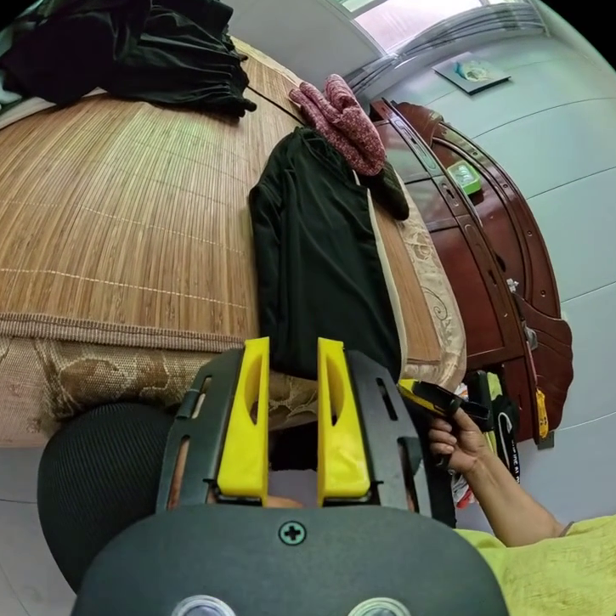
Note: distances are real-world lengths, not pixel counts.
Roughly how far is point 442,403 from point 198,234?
0.389 m

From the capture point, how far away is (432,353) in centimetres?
70.4

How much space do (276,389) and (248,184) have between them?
30.1cm

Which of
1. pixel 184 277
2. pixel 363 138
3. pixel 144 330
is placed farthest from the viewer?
pixel 363 138

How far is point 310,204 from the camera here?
0.414m

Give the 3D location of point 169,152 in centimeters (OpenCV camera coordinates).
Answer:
(-17.7, -21.6, 25.5)

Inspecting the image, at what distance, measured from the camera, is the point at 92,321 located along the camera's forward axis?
0.431ft

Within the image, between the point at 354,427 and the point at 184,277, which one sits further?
the point at 184,277

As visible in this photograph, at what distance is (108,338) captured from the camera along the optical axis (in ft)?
0.447

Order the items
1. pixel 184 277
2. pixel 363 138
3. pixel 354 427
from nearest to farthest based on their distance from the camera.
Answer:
pixel 354 427
pixel 184 277
pixel 363 138

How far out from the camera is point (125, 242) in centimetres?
17.4

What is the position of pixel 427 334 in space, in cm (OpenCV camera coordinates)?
(39.0, 7.5, 72.7)

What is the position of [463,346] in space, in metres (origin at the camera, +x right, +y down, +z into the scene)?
(0.621, 0.130, 0.839)

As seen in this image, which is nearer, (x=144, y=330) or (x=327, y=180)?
(x=144, y=330)

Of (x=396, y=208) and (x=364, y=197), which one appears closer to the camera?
(x=364, y=197)

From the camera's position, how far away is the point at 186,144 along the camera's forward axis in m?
0.285

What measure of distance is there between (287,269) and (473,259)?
105.6 centimetres

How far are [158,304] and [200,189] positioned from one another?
0.569 feet

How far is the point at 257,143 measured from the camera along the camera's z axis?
0.428m

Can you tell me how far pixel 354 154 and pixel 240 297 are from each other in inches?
29.08

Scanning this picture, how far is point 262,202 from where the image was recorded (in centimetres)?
30.5

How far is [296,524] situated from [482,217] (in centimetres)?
149.6

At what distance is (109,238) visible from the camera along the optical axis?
0.536 ft
